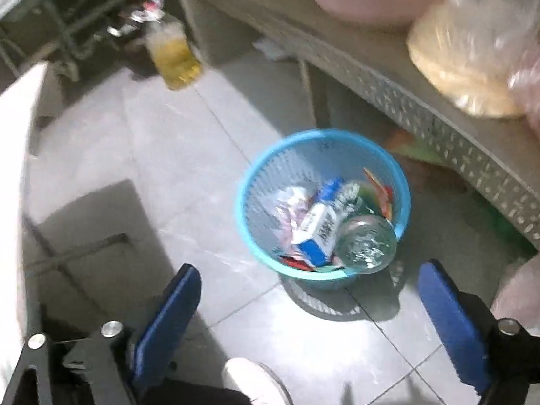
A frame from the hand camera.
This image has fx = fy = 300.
Query: Locate the blue-and-white carton and estimate the distance from the camera (mm). (Use "N/A" if it's out of view.)
Result: 319,228, 414 millimeters
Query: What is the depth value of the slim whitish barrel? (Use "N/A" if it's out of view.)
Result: N/A
